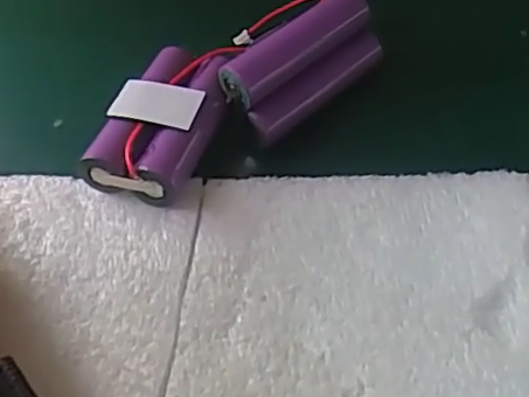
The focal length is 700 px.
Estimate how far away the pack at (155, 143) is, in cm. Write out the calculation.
Edges: (225, 55), (130, 192)
Actual size ≈ 6.1 cm
Size in the image = sqrt((225 - 130)^2 + (192 - 55)^2) = 167 px
Distance = focal length * actual size / size in the image = 700 * 6.1 / 167 = 25.6 cm
